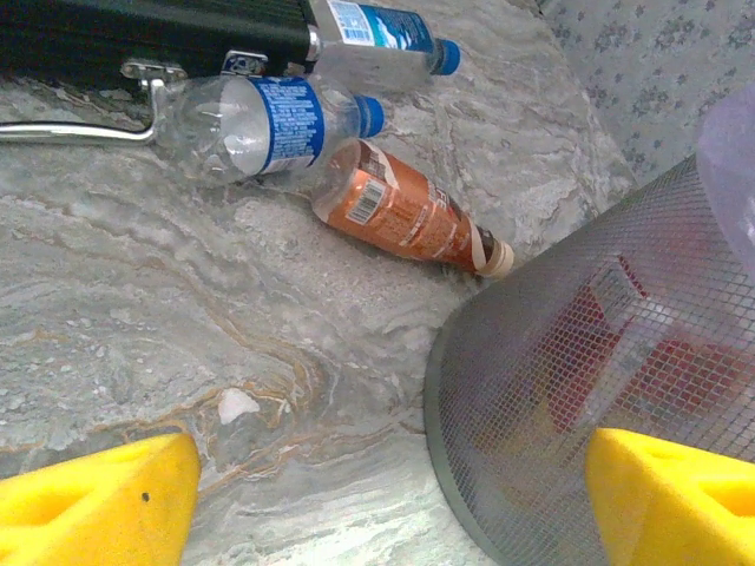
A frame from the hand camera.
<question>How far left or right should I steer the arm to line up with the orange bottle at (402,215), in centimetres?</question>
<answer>Right by 0.9 centimeters.</answer>
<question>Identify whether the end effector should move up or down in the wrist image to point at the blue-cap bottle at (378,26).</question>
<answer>Up.</answer>
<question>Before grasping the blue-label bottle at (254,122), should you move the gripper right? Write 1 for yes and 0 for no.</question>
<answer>0</answer>
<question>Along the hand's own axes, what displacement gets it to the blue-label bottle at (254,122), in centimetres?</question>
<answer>Left by 7.7 centimeters; up by 4.2 centimeters; forward by 20.5 centimeters.</answer>
